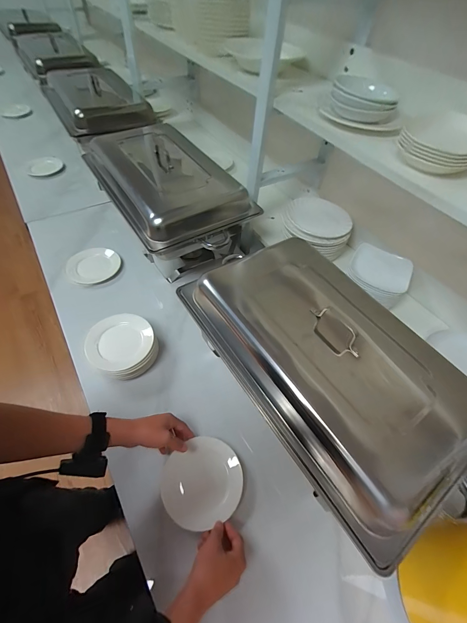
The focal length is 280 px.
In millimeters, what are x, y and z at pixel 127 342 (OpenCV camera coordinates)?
(-265, 77, 700)

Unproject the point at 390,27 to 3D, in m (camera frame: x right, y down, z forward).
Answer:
(0.343, -0.620, 0.613)

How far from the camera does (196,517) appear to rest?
0.520 metres

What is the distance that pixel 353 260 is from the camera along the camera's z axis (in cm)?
78.0

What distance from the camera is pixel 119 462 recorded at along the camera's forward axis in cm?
57.9

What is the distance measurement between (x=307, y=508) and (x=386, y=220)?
727 mm

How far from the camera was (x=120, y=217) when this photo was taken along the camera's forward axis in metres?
1.201

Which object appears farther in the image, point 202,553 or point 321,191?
point 321,191

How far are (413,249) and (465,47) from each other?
44.7cm

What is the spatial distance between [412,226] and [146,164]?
0.978 meters

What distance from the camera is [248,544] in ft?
1.691

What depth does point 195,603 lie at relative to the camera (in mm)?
378

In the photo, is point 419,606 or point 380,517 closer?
point 380,517

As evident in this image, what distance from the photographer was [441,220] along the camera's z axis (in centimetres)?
70.7

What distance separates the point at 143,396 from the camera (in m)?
0.693

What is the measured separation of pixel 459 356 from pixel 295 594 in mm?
585

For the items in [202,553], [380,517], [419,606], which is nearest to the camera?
[380,517]

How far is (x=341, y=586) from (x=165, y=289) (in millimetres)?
817

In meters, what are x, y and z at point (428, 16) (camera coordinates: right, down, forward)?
(0.409, -0.616, 0.587)

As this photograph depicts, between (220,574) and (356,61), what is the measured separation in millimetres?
1074

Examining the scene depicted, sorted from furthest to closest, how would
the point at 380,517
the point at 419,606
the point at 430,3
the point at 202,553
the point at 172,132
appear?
1. the point at 172,132
2. the point at 430,3
3. the point at 419,606
4. the point at 202,553
5. the point at 380,517

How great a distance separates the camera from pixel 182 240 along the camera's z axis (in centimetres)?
71.5

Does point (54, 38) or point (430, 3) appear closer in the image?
point (430, 3)
